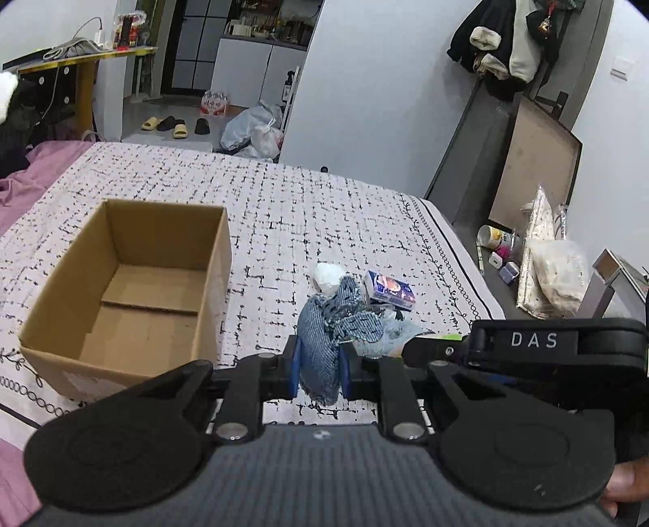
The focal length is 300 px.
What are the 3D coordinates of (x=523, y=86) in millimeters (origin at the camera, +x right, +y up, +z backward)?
(860, 784, -882)

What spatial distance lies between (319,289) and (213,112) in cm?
242.2

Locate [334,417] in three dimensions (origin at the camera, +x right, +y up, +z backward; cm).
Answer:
(1.3, -14.4, -27.2)

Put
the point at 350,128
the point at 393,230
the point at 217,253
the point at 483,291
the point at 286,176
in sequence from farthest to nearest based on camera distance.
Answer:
1. the point at 350,128
2. the point at 286,176
3. the point at 393,230
4. the point at 483,291
5. the point at 217,253

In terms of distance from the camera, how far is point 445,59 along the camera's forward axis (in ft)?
3.873

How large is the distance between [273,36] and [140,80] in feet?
4.688

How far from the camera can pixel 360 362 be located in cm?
10.7

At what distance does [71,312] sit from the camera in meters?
0.213

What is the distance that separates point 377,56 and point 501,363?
1.563m

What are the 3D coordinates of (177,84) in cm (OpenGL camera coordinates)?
(-154.0, 200.3, -252.5)

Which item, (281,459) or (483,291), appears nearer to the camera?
(281,459)

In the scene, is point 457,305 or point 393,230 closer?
point 457,305

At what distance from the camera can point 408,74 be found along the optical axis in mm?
1259

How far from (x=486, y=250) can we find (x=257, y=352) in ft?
2.269

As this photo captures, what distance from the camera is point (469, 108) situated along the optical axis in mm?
1333

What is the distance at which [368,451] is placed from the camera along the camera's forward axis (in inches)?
2.09

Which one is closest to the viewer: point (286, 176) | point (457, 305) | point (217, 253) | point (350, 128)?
point (217, 253)

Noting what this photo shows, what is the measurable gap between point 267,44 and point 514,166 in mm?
2304

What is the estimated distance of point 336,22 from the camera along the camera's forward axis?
1.075 metres

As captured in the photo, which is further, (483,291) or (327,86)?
(327,86)

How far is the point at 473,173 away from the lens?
728 mm

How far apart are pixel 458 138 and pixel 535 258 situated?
3.745ft

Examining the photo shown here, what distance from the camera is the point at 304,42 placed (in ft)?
6.907
